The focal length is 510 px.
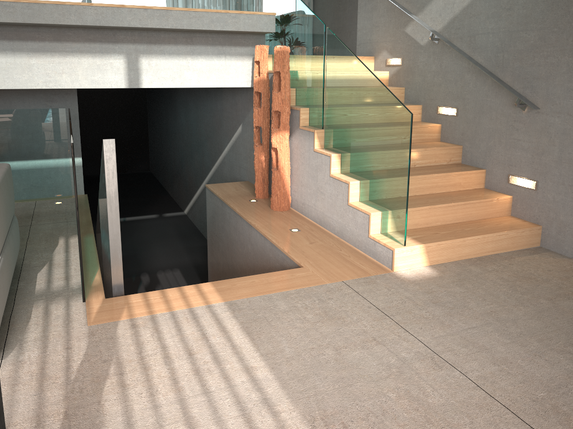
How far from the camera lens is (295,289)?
3.36 metres

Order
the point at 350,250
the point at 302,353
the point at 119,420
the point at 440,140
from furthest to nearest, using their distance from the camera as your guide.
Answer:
the point at 440,140, the point at 350,250, the point at 302,353, the point at 119,420

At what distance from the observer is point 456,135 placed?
16.1 ft

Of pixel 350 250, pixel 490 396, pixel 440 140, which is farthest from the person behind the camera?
pixel 440 140

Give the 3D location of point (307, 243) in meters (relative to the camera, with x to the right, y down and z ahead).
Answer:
(0.17, 0.23, 4.21)

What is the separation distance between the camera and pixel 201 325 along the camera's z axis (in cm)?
290

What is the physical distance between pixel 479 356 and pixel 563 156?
6.72 ft

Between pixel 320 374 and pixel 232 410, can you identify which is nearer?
pixel 232 410

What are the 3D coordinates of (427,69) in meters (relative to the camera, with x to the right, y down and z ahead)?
(1.46, -1.50, 5.16)

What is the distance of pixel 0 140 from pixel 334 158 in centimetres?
344

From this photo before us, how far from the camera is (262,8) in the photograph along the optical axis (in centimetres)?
1243

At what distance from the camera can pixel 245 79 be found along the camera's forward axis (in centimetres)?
546

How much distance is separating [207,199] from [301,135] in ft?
6.20

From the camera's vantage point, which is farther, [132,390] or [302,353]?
[302,353]

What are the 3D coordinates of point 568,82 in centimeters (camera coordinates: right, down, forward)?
(211, -99, 373)

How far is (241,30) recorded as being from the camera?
16.4ft

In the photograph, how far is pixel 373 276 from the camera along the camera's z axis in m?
3.57

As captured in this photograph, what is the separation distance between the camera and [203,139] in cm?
844

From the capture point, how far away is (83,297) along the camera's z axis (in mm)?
3151

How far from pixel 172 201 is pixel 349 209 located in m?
7.80

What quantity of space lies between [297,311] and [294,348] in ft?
1.34

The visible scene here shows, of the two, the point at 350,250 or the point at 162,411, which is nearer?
the point at 162,411

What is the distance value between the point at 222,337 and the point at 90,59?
3.34 metres
